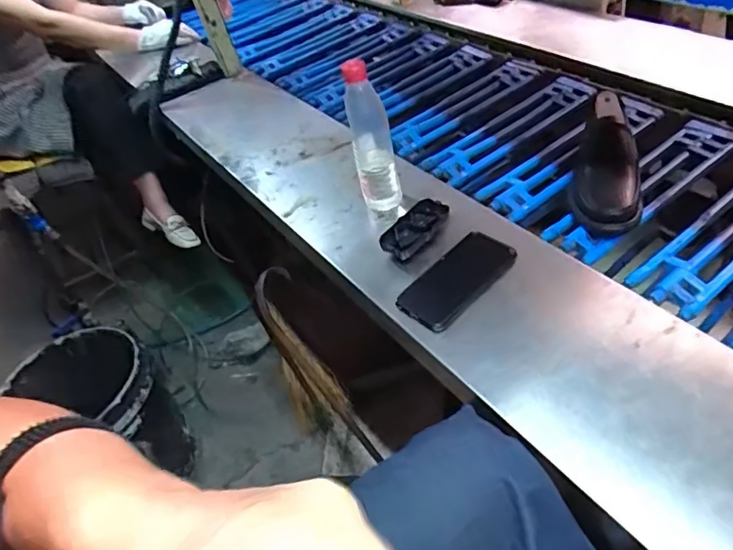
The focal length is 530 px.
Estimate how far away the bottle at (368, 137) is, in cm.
75.6
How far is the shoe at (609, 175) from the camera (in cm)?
82.0
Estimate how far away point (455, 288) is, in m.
0.691
